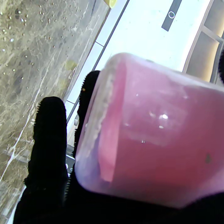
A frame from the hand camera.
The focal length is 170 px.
How far into the scene is the pink cup seen at (160, 134), counting from the camera? Tell me briefly.
7.0 centimeters.
If I'm looking through this camera, how far away is point (19, 23)? Tell me briefly.
18.5 centimeters, roughly.
Looking at this photo, what's the depth of point (18, 165)? Tell me briefly.
The depth is 36.9 centimeters.
Give me the depth of point (9, 32). Tell me briefly.
It's about 17.7 centimeters away.
